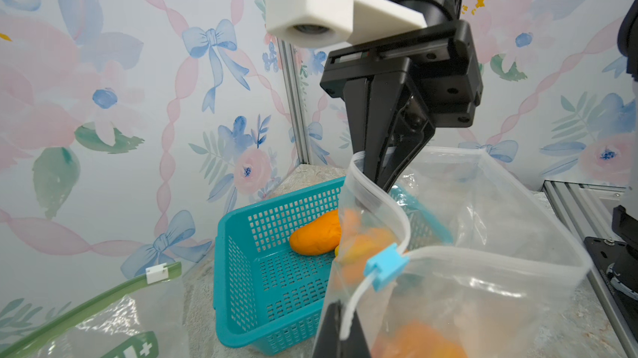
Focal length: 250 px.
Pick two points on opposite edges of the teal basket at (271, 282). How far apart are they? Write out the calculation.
Real size: about 26.1 cm
Opposite edges: (261, 352), (281, 195)
Size in the image = sqrt((281 - 261)^2 + (352 - 195)^2) = 158 px
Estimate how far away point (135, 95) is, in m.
0.421
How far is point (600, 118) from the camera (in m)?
0.566
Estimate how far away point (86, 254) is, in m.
0.378
